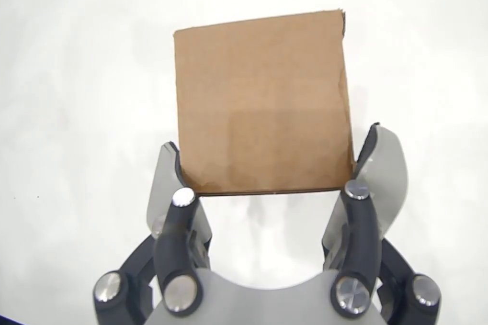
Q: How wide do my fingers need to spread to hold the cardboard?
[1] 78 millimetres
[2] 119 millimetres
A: 1
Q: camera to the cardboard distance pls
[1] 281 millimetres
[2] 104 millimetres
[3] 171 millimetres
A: 2
